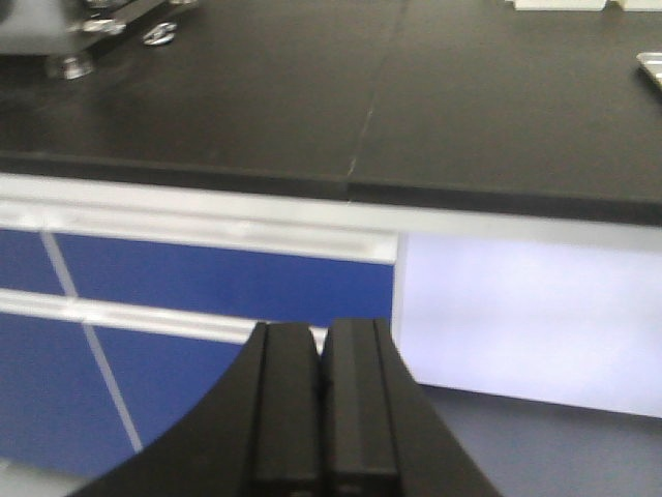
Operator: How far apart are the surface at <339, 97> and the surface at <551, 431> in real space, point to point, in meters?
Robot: 0.870 m
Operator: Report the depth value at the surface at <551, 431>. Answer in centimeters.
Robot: 106.0 cm
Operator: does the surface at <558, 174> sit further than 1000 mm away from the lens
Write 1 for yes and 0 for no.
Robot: 0
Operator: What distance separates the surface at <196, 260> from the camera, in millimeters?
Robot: 566 mm
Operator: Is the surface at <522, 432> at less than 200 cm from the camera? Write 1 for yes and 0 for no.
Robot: 1
